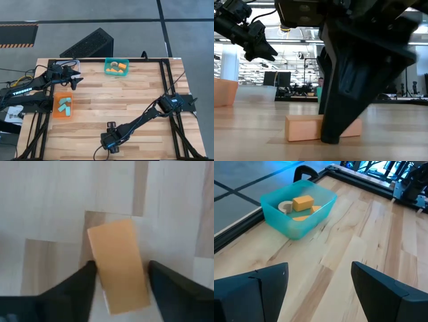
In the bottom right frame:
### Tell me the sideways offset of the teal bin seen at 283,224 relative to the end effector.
Left by 6.5 cm.

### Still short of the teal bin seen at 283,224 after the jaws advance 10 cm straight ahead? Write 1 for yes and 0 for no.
1

